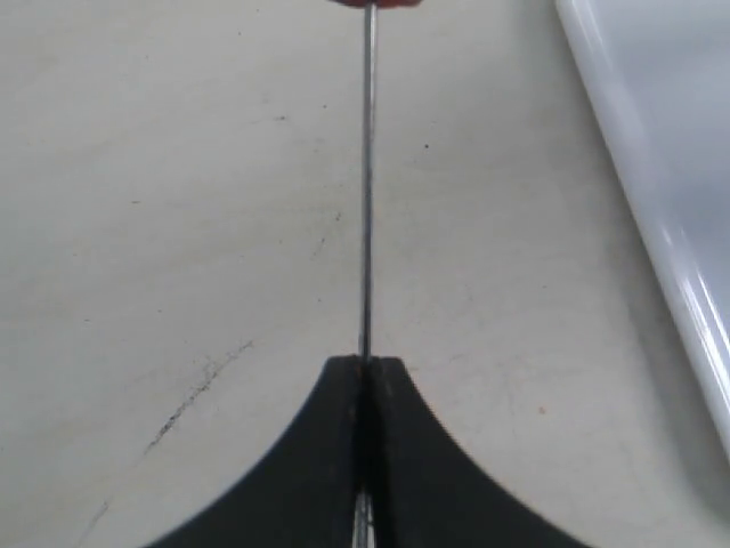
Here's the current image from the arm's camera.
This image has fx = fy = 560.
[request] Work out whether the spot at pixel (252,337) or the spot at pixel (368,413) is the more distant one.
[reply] the spot at pixel (252,337)
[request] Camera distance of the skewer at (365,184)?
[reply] 10.1 in.
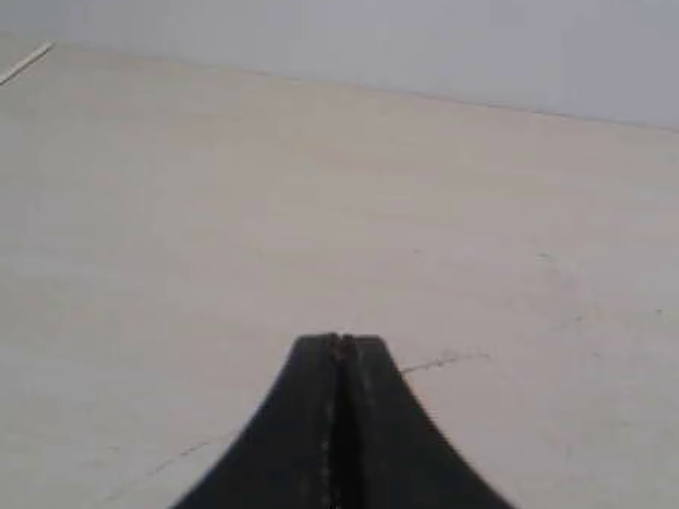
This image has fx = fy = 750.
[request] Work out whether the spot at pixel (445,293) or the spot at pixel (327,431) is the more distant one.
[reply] the spot at pixel (445,293)
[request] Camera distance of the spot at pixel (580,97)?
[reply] 26.2 in.
